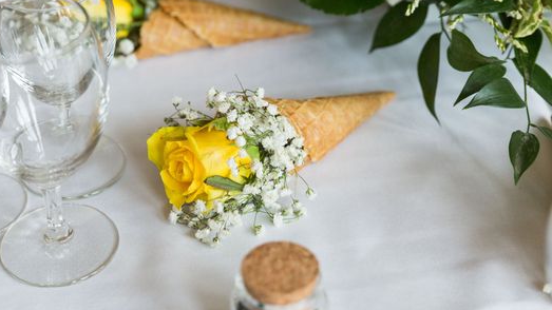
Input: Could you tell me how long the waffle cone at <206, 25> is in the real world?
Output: 11 centimeters.
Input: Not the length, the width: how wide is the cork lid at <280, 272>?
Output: 4 centimeters.
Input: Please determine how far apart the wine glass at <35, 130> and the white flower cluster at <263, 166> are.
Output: 13 centimeters.
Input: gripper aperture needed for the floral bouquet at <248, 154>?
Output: 8 centimeters.
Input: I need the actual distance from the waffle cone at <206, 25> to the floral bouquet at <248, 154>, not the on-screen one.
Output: 19 centimeters.
